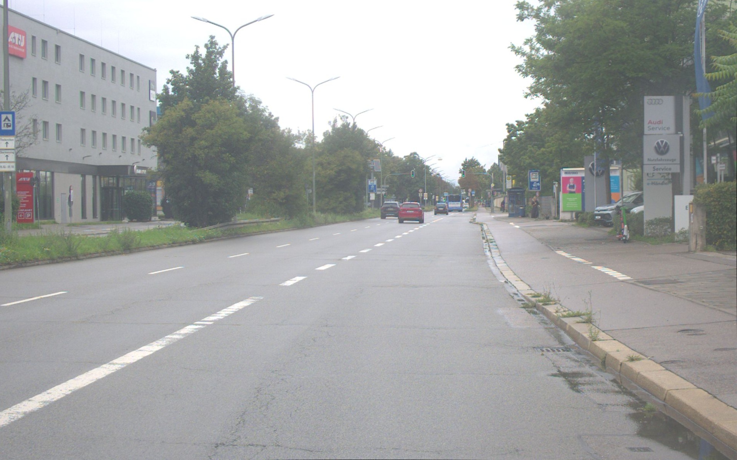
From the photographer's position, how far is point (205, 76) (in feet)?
184

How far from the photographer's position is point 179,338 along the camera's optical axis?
53.9ft

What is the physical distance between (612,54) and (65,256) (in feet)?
64.2

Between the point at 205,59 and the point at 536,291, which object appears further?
the point at 205,59

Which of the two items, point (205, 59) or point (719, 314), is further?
point (205, 59)

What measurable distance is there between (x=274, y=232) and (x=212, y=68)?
37.6 feet

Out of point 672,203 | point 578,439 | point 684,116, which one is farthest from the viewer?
point 672,203

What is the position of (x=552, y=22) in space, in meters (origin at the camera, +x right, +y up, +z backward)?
(6.43, 6.98, -45.45)

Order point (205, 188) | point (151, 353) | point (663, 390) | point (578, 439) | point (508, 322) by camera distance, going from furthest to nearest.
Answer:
point (205, 188) → point (508, 322) → point (151, 353) → point (663, 390) → point (578, 439)

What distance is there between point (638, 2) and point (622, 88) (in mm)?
3591

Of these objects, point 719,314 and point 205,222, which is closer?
point 719,314

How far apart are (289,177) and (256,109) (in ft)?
60.1

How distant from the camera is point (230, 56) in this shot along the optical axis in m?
56.1

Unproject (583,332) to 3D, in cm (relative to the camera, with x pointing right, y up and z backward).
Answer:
(276, -134, -1664)

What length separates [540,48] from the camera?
51.8 metres

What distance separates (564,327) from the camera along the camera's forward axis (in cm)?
1757

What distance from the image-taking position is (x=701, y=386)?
11055 mm

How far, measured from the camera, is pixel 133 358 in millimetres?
14294

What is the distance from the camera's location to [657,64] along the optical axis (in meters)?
40.8

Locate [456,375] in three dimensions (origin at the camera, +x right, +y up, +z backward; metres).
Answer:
(0.88, -1.45, -12.78)

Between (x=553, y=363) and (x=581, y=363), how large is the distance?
0.39 metres

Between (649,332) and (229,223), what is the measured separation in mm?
41967

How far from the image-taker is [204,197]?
179 ft
